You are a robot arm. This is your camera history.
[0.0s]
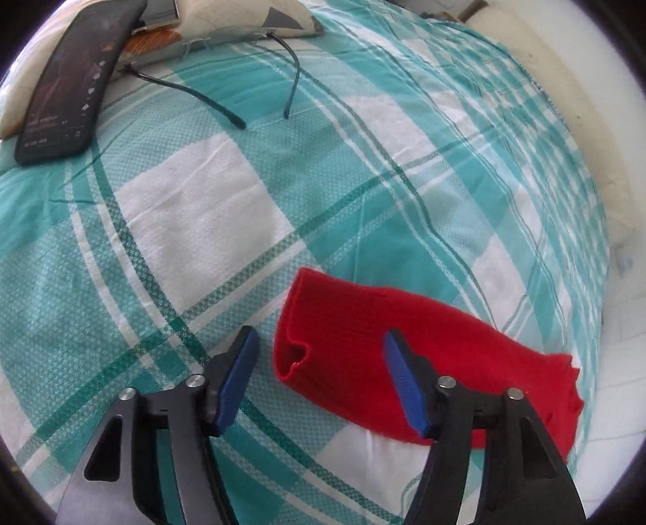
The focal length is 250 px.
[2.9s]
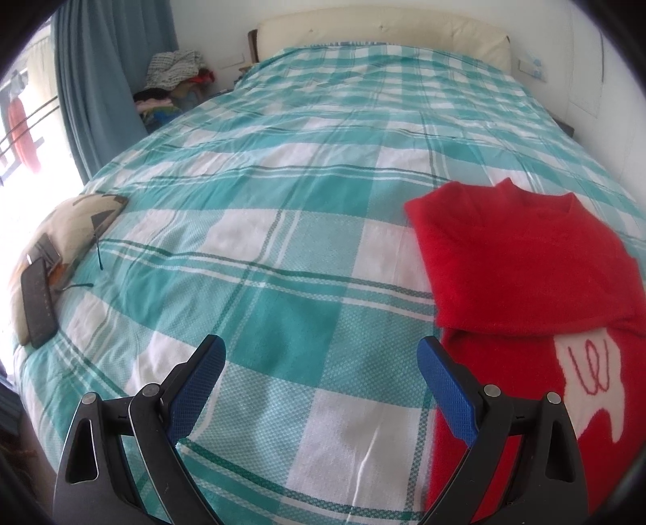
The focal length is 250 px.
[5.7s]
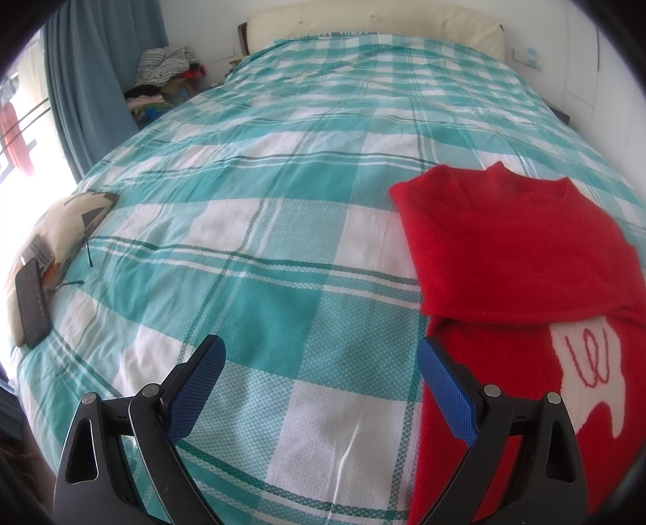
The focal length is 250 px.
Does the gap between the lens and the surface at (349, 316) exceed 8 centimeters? yes
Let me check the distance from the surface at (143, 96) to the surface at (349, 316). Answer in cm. 203.9
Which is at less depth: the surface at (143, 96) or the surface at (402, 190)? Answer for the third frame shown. surface at (402, 190)
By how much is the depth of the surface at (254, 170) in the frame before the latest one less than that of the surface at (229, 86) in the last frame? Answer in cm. 61.9
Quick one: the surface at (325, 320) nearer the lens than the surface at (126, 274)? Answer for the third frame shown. yes
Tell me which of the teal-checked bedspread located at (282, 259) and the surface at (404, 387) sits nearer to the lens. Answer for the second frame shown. surface at (404, 387)
